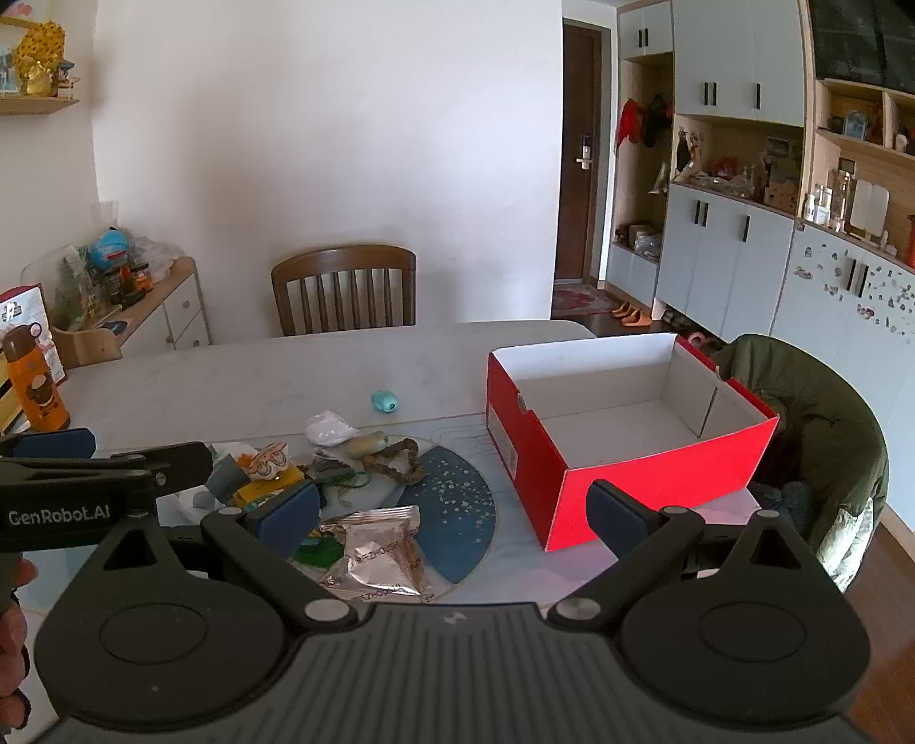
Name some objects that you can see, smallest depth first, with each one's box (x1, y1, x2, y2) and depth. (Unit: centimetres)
shiny foil packet: [319, 505, 432, 603]; 33.1 cm
white plastic bag: [304, 411, 359, 447]; 50.1 cm
red cardboard box: [487, 334, 778, 551]; 55.1 cm
teal egg-shaped object: [371, 391, 398, 414]; 56.1 cm
white drawer cabinet: [121, 306, 174, 358]; 90.1 cm
white plastic bag: [132, 236, 184, 283]; 108.7 cm
white drawer cabinet: [164, 276, 201, 339]; 111.5 cm
white drawer cabinet: [175, 311, 209, 351]; 120.8 cm
brown wooden chair: [271, 245, 416, 336]; 126.4 cm
white drawer cabinet: [658, 184, 794, 342]; 194.9 cm
brown door: [555, 24, 601, 280]; 234.7 cm
orange shoe: [621, 310, 652, 327]; 269.1 cm
white drawer cabinet: [608, 245, 658, 308]; 283.7 cm

